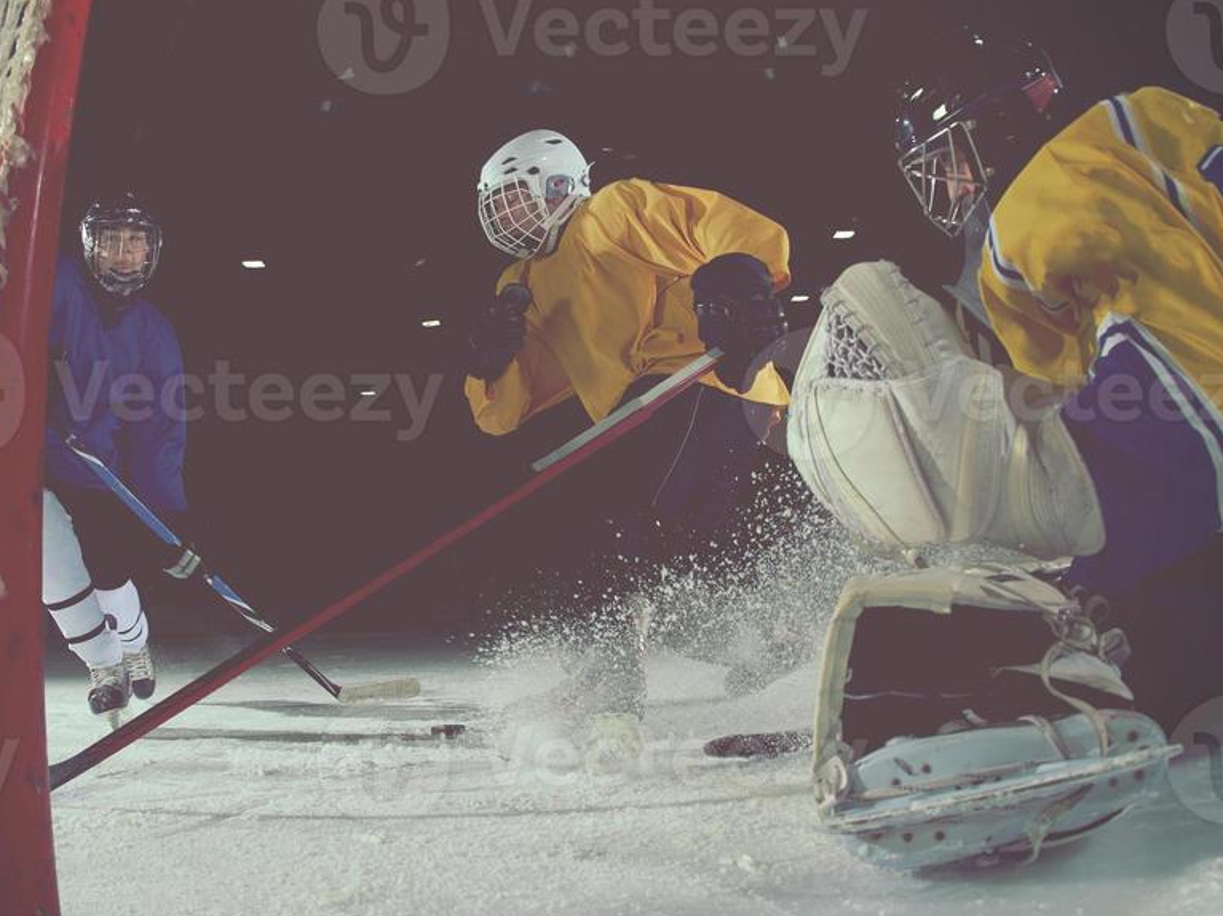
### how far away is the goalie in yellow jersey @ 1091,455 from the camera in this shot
1.67m.

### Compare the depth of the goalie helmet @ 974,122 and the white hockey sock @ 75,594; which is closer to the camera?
The goalie helmet.

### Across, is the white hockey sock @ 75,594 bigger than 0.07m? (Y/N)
Y.

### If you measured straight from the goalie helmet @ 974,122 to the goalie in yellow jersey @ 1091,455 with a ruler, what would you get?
0.50m.

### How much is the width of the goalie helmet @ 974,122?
0.27m.

